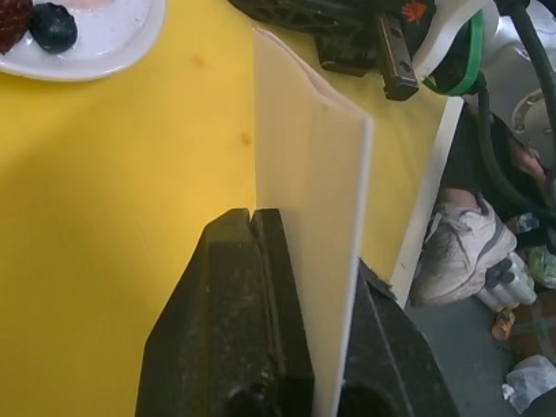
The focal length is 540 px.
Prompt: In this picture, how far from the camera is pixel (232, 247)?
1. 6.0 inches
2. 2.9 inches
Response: 2

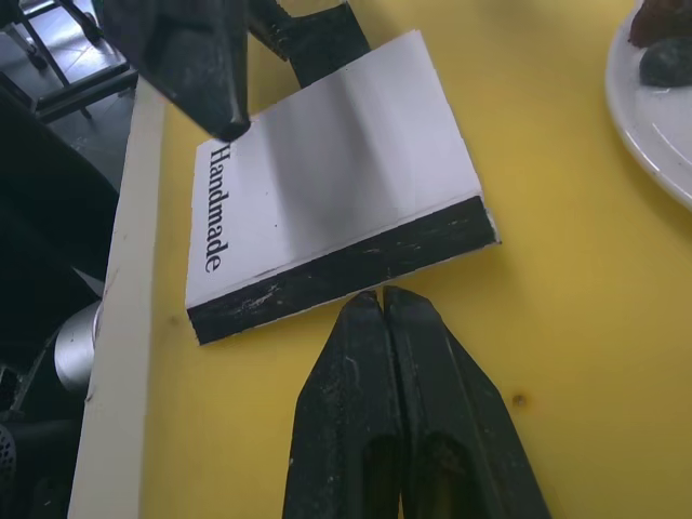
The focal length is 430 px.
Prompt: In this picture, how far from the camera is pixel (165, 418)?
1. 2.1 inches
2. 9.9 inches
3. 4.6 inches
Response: 3

